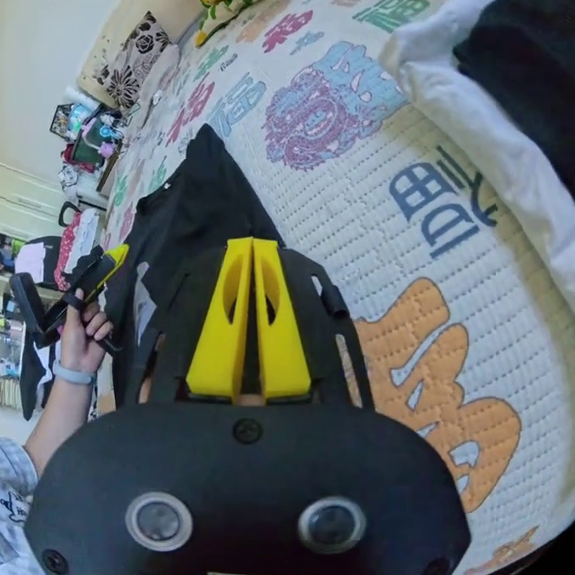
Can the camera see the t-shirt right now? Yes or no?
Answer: Yes
